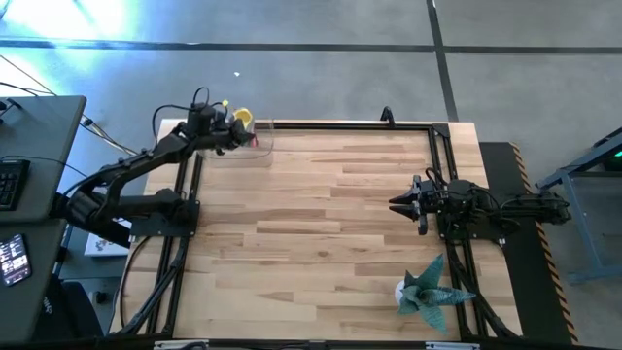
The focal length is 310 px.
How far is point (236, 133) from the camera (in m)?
0.887
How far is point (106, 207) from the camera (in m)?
0.678
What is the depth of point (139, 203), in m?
0.799
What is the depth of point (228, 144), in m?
0.927
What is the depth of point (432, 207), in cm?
86.3
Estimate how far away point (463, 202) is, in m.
0.792
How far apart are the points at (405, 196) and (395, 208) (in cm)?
4.7
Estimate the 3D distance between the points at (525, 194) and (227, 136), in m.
0.857
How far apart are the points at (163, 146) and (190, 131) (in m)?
0.081
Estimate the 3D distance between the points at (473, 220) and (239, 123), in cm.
73.7
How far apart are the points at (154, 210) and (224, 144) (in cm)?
26.9
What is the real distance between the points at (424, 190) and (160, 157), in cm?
68.7
